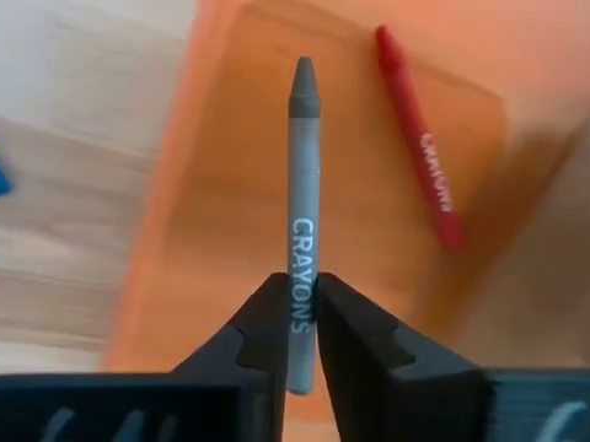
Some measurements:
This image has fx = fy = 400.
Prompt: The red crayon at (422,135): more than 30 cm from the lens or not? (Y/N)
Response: N.

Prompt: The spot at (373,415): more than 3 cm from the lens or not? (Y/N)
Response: Y.

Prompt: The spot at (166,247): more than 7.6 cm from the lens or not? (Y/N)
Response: Y.

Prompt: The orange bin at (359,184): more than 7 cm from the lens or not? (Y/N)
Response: Y.

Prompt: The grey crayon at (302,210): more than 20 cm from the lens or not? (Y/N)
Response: N.

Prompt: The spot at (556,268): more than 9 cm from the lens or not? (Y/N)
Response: Y.

